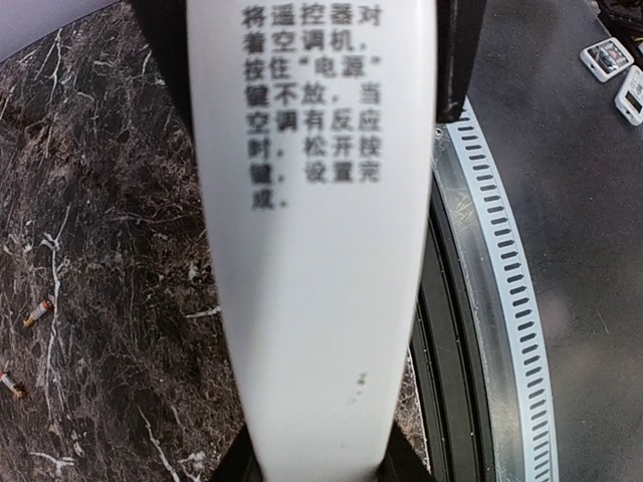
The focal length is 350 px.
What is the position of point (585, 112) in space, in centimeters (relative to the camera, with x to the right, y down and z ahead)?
(33.7, -16.1, 31.4)

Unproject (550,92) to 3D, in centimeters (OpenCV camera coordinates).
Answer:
(28.5, -18.0, 32.0)

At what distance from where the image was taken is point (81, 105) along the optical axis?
1.112 ft

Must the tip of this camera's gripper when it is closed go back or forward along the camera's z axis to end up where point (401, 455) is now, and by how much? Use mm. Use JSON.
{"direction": "back", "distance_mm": 24}

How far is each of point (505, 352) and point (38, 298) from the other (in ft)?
1.510

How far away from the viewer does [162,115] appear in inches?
12.85

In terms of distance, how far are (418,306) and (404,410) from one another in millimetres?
87

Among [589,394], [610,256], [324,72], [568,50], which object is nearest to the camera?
[324,72]

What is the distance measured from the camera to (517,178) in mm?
294

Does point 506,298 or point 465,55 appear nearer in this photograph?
point 465,55

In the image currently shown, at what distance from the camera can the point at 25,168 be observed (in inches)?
12.70

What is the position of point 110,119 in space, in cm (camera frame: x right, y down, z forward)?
(-23.2, -14.0, 33.0)

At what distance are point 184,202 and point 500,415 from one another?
343 mm

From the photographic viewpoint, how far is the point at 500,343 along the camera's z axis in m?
0.259

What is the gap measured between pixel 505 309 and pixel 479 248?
59 millimetres

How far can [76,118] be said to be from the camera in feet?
1.098

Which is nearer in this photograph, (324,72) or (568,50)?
(324,72)

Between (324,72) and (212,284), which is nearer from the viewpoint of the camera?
(324,72)

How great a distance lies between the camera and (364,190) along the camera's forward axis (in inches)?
1.55

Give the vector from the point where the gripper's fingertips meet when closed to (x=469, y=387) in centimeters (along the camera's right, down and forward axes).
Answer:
(13.0, 6.8, 16.1)

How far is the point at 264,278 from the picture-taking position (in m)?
0.044

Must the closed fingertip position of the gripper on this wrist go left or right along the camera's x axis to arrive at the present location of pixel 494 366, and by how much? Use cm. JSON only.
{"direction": "right", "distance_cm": 15.3}

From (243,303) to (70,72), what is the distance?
0.514 m

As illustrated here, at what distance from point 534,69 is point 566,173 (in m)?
0.144

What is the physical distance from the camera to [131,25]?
37.1 centimetres

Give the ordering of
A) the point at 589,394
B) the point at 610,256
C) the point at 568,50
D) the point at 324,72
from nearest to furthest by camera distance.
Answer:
the point at 324,72 < the point at 589,394 < the point at 610,256 < the point at 568,50

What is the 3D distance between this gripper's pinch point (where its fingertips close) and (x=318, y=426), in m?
0.041
